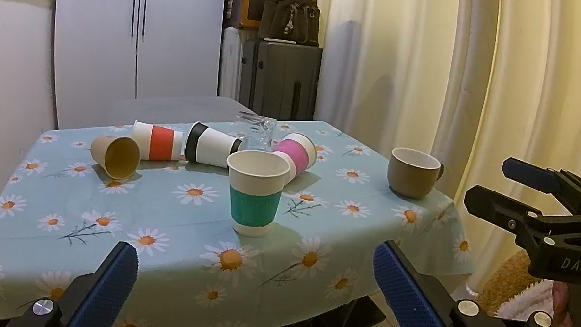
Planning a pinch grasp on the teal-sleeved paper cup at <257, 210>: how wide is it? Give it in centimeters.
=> 6.0 centimeters.
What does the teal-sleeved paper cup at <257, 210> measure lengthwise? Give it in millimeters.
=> 107 millimeters.
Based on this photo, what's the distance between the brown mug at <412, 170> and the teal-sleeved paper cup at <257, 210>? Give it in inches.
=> 11.6 inches.
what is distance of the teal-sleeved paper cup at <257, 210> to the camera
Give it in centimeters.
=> 35.4 centimeters.
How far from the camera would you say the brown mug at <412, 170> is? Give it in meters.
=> 0.473 meters.
